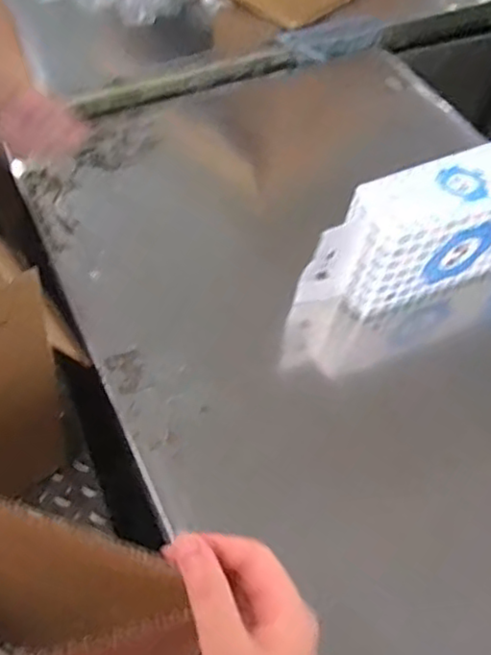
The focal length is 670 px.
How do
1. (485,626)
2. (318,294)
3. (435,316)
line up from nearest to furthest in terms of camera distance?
1. (485,626)
2. (318,294)
3. (435,316)

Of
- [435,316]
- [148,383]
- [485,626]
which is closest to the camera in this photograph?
[485,626]

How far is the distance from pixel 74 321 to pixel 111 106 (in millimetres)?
424

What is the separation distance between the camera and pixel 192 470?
78.2cm

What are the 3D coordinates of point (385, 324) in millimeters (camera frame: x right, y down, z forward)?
(185, -6, 943)

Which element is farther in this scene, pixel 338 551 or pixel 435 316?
pixel 435 316

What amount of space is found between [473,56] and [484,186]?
83.7 cm

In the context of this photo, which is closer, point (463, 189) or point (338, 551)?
point (338, 551)

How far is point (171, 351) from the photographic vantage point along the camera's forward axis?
32.64 inches

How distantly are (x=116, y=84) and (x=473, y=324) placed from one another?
68.7cm

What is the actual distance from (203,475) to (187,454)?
0.135 feet

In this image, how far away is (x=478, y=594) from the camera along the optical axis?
2.322 feet

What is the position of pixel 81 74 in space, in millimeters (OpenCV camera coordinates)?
(-325, -499, 1261)

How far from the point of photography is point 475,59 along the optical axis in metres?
1.529

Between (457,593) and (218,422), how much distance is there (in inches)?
11.74

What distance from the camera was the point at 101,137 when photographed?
1.039 metres

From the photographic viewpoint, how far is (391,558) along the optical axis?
72.2 centimetres

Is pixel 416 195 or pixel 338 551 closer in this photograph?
pixel 338 551

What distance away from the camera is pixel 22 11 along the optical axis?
1.241 m

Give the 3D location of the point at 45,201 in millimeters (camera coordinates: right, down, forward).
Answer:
(-298, -188, 949)

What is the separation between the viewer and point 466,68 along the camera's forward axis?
5.048 feet

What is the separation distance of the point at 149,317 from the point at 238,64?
57.1cm

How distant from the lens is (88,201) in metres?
0.978
